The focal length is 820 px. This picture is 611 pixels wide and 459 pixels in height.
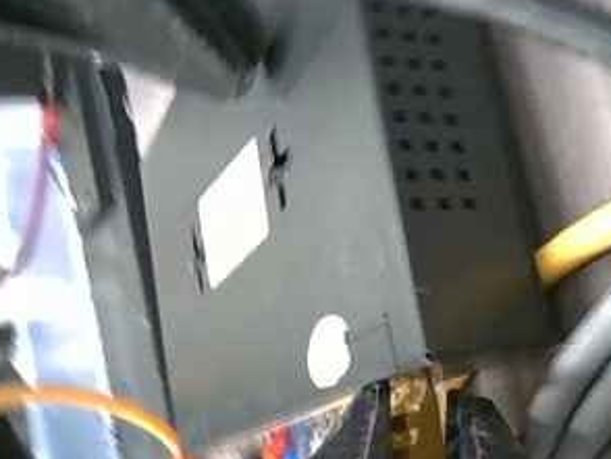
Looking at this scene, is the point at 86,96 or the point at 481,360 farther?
the point at 86,96

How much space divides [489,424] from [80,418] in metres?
0.539

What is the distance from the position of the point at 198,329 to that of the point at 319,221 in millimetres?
76

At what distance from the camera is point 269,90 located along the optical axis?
6.86 inches

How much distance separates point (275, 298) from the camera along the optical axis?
17.6 centimetres

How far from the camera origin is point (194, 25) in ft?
0.516

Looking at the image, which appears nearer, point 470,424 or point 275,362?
point 470,424

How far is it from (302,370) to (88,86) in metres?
0.316

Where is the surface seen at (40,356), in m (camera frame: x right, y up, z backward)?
(-0.226, -0.112, -0.744)

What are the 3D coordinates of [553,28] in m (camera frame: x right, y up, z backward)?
(0.037, 0.030, -0.121)

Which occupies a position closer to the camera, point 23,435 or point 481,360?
point 481,360

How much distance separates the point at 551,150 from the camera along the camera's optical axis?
136mm

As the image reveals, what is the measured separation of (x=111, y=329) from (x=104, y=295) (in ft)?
0.062

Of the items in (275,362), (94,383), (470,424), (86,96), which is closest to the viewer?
(470,424)

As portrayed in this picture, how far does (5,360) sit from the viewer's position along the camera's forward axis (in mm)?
918

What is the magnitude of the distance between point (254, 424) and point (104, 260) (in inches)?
11.42

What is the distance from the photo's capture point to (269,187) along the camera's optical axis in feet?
0.579

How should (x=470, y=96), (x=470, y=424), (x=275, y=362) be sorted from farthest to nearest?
1. (x=275, y=362)
2. (x=470, y=96)
3. (x=470, y=424)

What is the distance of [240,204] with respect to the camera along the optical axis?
191mm

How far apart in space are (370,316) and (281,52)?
0.194ft

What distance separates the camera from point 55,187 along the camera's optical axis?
0.568 m

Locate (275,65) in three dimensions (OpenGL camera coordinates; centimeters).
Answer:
(-0.5, 3.3, -17.1)

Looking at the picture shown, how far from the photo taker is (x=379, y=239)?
13.8 centimetres
